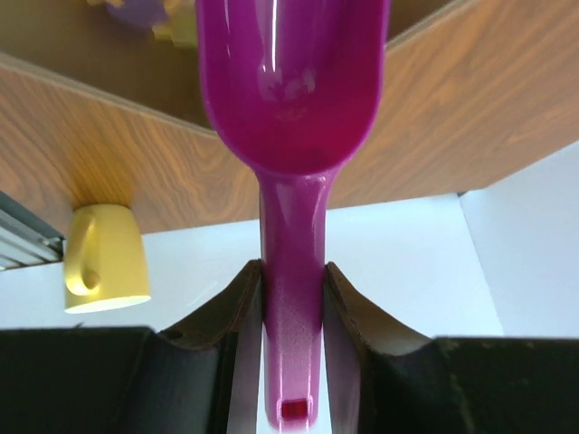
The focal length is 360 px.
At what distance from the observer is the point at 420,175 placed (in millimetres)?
515

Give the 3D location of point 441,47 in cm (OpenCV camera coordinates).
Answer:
(9.9, -11.9, 24.0)

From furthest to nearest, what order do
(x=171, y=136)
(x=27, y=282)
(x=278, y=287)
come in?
(x=27, y=282) > (x=171, y=136) > (x=278, y=287)

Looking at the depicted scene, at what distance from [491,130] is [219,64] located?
1.326ft

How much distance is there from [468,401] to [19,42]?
15.2 cm

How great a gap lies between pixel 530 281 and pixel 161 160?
62.4 cm

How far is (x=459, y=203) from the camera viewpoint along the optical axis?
74.4 centimetres

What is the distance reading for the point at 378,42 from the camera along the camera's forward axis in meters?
0.09

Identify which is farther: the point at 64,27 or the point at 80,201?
the point at 80,201

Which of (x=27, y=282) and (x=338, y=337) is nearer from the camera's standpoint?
(x=338, y=337)

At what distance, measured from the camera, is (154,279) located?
0.54 metres

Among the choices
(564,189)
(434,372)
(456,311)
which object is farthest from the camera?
(456,311)

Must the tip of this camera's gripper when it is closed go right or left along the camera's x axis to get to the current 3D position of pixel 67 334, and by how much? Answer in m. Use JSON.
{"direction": "left", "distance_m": 0.021}

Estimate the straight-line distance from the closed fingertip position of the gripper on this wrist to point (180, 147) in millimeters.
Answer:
193

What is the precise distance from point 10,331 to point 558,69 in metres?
0.39

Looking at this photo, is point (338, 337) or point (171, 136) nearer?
point (338, 337)

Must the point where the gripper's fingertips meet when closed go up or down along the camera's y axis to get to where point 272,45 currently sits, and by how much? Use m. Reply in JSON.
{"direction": "up", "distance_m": 0.064}

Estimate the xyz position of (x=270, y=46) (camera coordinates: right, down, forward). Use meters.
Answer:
(-0.007, -0.046, 0.093)

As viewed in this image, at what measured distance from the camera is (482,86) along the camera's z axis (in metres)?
0.30

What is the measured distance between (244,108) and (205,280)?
499 millimetres

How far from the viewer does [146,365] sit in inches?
1.43

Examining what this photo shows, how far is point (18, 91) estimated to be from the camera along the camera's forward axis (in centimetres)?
20.0

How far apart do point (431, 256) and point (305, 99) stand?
0.65 m

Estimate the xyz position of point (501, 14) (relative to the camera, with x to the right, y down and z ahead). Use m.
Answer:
(0.129, -0.131, 0.222)

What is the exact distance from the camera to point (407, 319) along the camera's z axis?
63.4cm

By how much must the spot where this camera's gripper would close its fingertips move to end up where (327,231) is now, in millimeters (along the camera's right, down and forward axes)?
(56, -3, 492)

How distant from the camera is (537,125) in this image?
41.6 cm
